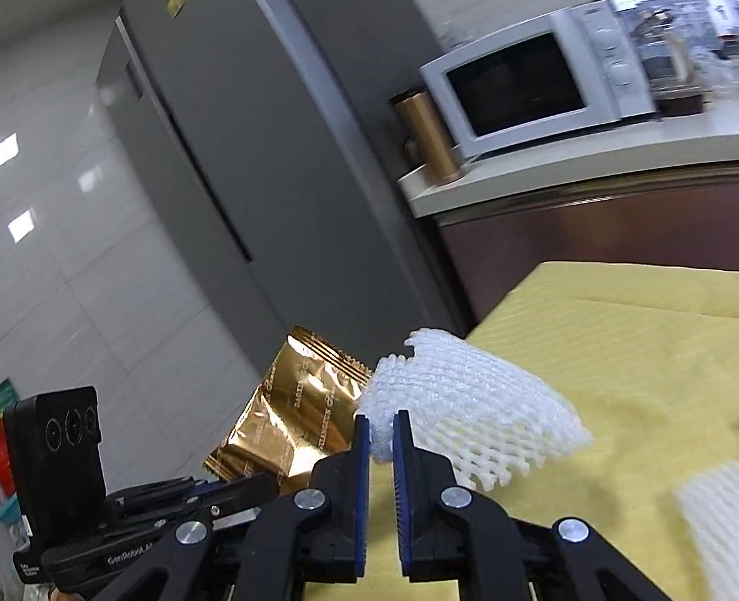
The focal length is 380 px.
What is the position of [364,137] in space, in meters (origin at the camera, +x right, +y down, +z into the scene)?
(-0.010, -0.310, 0.675)

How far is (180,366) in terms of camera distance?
1.267 metres

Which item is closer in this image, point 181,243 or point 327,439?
point 327,439

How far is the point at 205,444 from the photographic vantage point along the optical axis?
51.05 inches

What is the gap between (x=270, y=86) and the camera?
62.8 cm

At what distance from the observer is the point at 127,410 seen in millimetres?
1103

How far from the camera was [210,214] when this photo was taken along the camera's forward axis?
1002mm

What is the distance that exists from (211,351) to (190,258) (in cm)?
36.6

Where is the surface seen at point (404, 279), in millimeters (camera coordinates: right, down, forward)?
(67, -41, 725)

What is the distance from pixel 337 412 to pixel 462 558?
5.82 inches

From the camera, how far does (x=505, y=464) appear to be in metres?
0.132

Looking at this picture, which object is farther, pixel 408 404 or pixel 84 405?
pixel 84 405

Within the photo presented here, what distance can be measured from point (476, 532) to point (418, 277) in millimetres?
690

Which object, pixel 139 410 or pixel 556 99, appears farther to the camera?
pixel 139 410

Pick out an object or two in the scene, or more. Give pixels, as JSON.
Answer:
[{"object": "soft foam fruit net", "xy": [468, 418]}]

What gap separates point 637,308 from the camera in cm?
27.1

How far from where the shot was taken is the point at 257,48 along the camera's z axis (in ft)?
1.929

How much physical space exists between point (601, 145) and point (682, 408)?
490 millimetres
